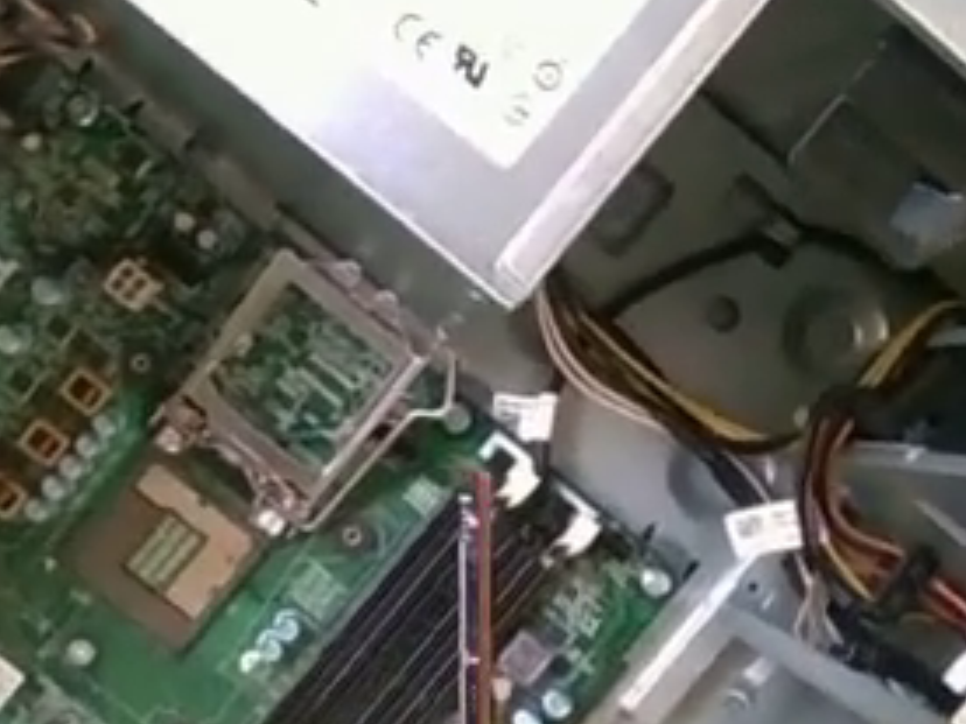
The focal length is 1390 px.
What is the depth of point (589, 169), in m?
0.238
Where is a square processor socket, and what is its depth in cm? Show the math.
Location: (162, 550)
Edge pixels: (107, 505), (226, 597)
Size in pixels = √((226 - 107)² + (597 - 505)²) = 150 px
Physical size ≈ 4.2 cm
Distance = focal length · physical size / size in pixels = 1390 · 4.2 / 150 = 38.9 cm
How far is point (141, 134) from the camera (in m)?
0.378
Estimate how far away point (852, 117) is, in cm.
24.1
